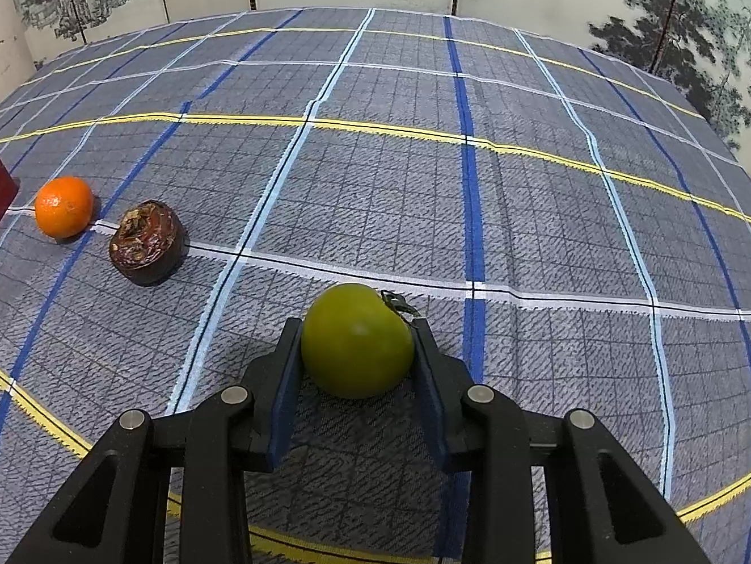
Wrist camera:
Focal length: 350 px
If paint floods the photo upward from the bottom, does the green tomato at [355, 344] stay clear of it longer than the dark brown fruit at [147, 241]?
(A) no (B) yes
A
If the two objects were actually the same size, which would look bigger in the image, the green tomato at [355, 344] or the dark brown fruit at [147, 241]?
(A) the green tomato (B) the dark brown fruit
A
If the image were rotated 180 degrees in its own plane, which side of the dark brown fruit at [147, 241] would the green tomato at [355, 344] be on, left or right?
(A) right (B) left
B
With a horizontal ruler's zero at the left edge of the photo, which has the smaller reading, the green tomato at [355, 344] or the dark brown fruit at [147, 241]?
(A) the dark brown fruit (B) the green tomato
A
